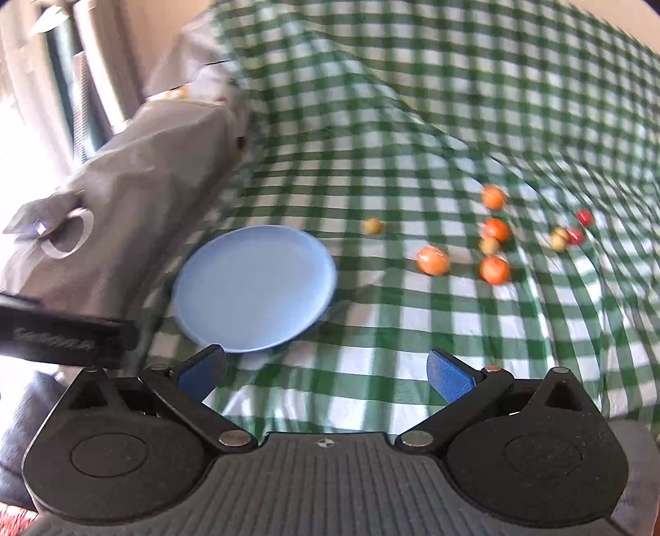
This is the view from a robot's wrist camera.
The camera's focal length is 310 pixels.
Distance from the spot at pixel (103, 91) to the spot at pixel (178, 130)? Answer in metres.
approximately 0.504 m

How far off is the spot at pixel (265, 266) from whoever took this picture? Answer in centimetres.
approximately 39.3 cm

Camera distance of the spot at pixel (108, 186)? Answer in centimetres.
approximately 30.9 cm

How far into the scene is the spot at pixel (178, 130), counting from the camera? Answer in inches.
approximately 16.3 in

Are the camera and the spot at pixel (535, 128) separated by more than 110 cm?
no

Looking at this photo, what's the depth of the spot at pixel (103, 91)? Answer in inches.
approximately 22.4 in

